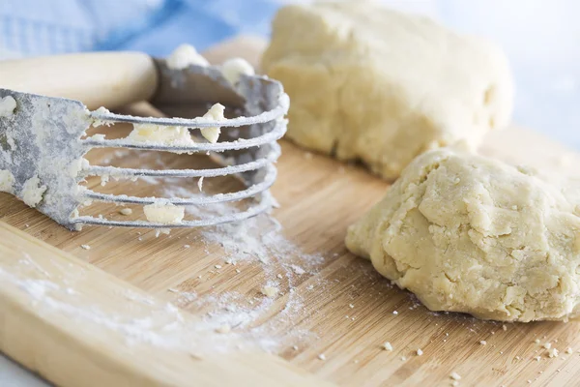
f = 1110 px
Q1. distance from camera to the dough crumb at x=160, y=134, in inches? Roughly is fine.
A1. 15

